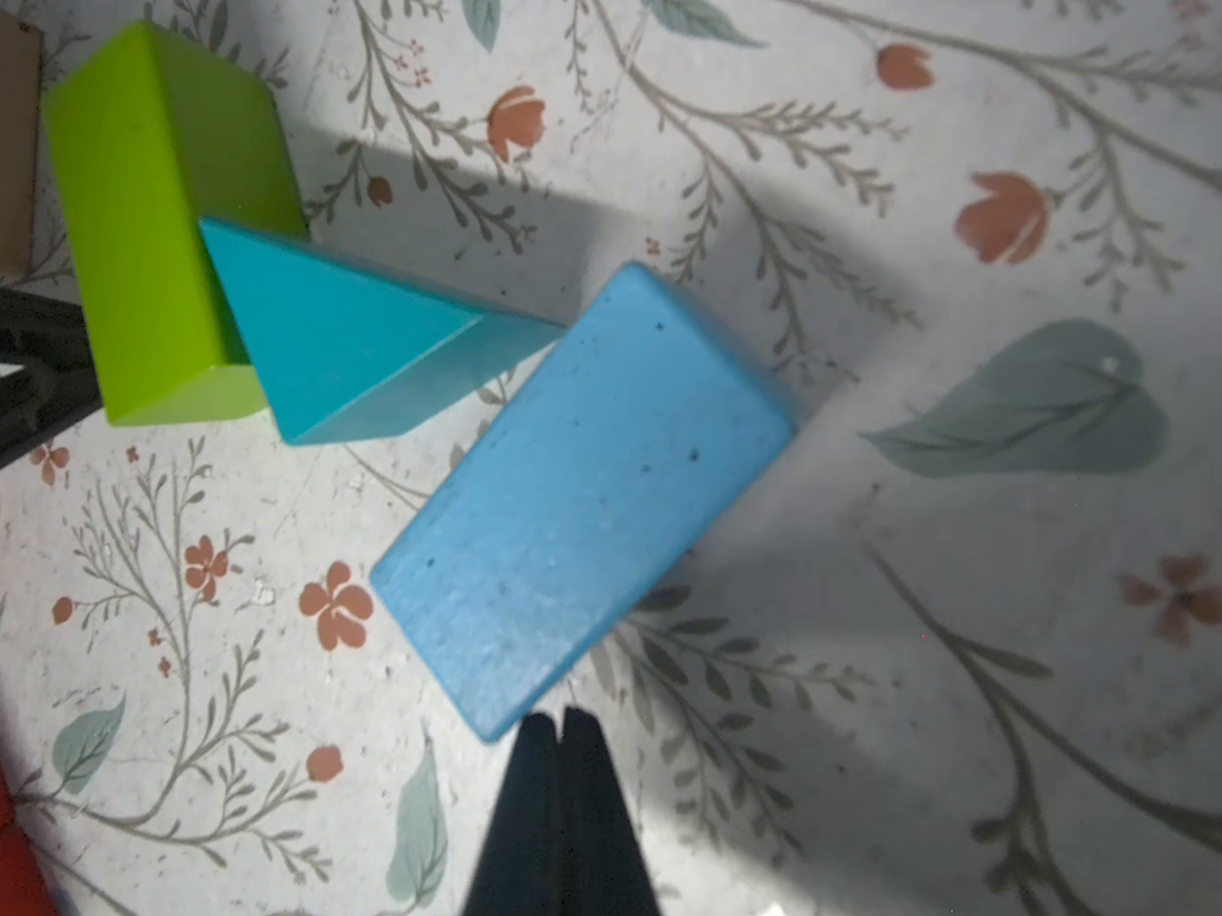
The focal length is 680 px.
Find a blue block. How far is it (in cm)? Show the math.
Position in the image: (646, 424)
Edge pixels: (491, 426), (654, 583)
Span in the image = sqrt((654 - 491)^2 + (583 - 426)^2) = 226 px
Real span ≈ 2.8 cm
Depth = focal length * real span / span in the image = 680 * 2.8 / 226 = 8.4 cm
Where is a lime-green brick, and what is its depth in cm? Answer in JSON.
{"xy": [164, 131], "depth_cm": 11.3}
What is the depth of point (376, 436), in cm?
11.9
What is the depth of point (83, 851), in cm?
16.1
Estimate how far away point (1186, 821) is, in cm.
8.5
